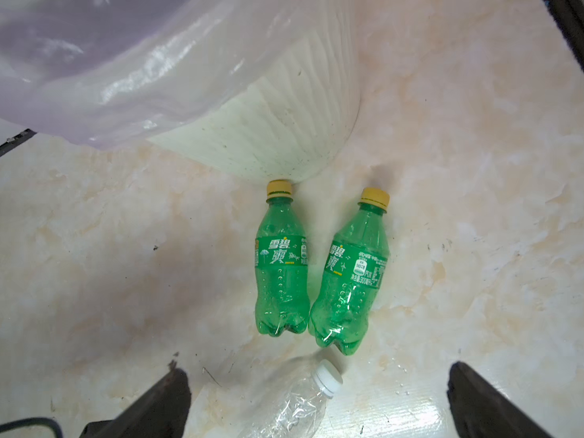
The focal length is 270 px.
Work out how far the white cap @ (327, 378) is from the camera's viewpoint. 28.4 cm
Work out how far the yellow cap @ (375, 196) is from the camera's viewpoint. 27.9 cm
Work out how far the green label @ (351, 262) is from the camera's viewpoint. 26.0 cm
What is the longest dimension of the green label @ (351, 262)? 5.7 cm
